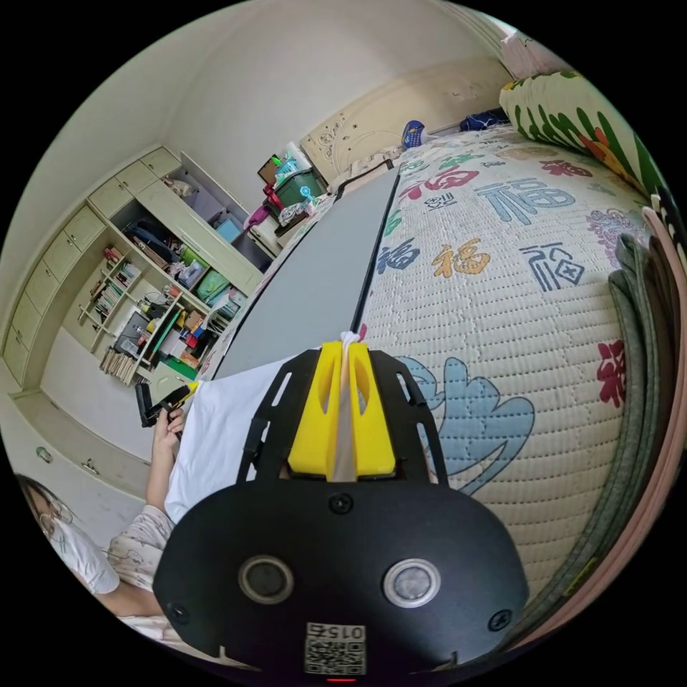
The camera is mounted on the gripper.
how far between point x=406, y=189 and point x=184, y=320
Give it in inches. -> About 183.6 inches
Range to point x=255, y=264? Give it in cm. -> About 468.2 centimetres
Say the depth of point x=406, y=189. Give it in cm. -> About 77.9 centimetres
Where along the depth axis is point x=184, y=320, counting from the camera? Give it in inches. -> About 142.3 inches
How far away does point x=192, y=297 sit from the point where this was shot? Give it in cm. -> About 340.3 centimetres
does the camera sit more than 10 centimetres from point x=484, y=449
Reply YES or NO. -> YES
